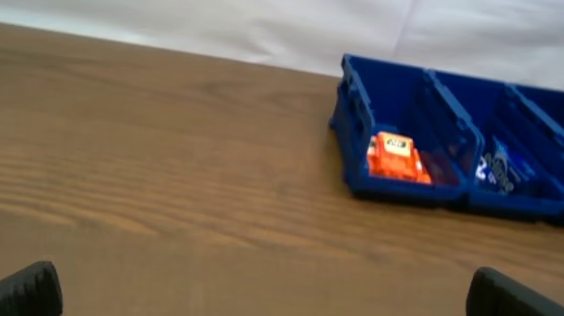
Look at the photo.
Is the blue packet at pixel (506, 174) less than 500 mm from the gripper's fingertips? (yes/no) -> Yes
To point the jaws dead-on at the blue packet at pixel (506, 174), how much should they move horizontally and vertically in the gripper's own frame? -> Right 223 mm, then down 140 mm
